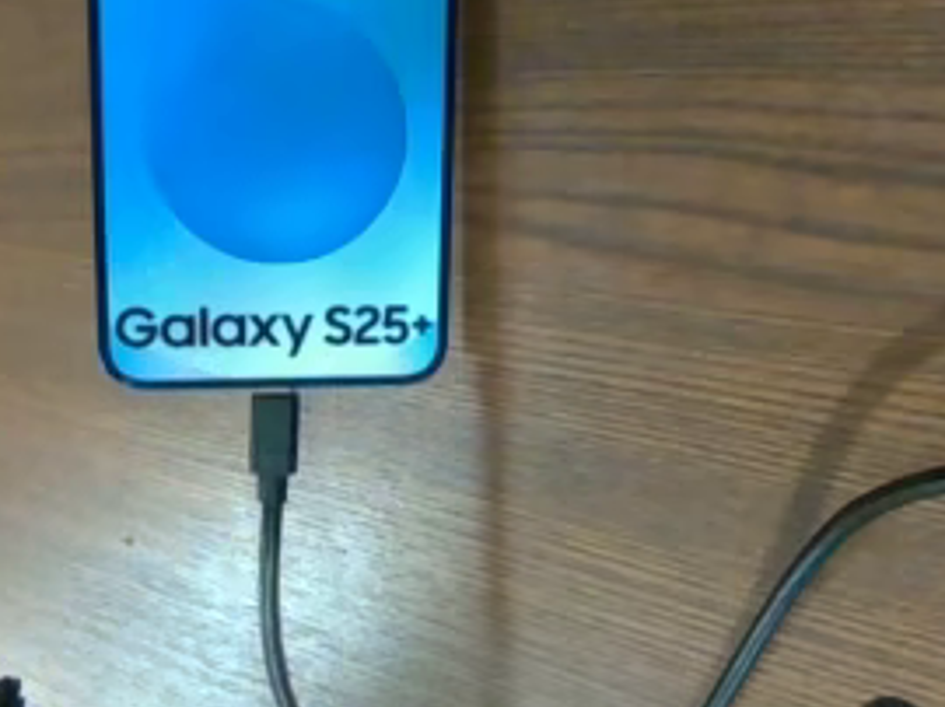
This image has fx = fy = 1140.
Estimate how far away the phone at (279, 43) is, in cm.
23.4
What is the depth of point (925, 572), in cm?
20.8
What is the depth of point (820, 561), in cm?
21.9
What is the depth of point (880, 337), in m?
0.207
